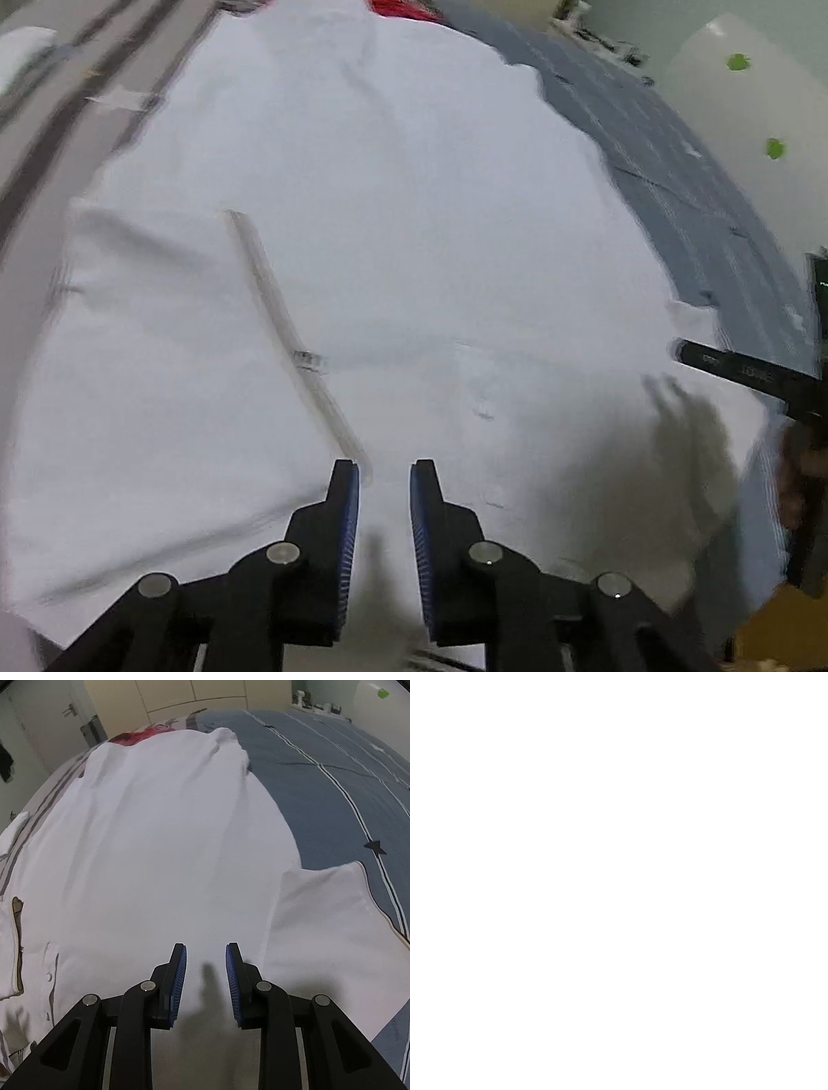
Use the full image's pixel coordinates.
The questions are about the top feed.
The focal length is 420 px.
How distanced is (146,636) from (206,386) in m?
0.18

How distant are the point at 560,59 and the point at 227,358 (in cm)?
109.7

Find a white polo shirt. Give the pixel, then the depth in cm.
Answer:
(395,219), 32.6 cm

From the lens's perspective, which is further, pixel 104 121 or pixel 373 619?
pixel 104 121

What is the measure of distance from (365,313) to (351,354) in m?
0.03

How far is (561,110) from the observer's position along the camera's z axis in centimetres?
62.7

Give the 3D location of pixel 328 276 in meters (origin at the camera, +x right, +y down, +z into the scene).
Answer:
(-0.057, -0.039, 0.275)

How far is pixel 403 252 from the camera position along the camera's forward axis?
12.21 inches

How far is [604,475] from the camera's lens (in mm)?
276

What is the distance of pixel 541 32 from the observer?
100.9 cm

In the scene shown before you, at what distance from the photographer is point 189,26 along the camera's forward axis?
0.43 meters

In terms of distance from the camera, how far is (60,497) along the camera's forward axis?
0.15 meters

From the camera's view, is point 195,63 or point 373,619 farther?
point 195,63

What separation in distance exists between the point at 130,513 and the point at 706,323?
1.938 ft

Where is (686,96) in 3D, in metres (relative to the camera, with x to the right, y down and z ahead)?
(1.059, -0.933, 1.188)

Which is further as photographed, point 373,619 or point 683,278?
point 683,278

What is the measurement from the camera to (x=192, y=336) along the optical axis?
22.3 cm

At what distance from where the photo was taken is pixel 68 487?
6.15 inches
